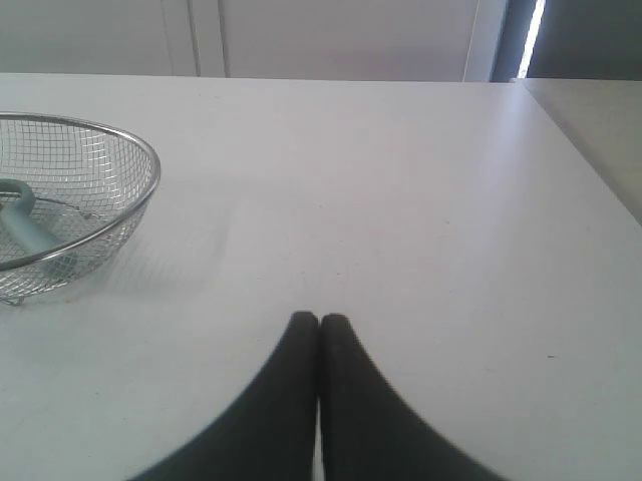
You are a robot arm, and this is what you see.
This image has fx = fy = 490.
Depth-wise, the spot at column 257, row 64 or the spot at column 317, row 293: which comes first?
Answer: the spot at column 317, row 293
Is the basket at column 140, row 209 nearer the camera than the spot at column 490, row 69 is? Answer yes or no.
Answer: yes
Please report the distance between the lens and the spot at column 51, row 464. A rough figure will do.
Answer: approx. 252 millimeters
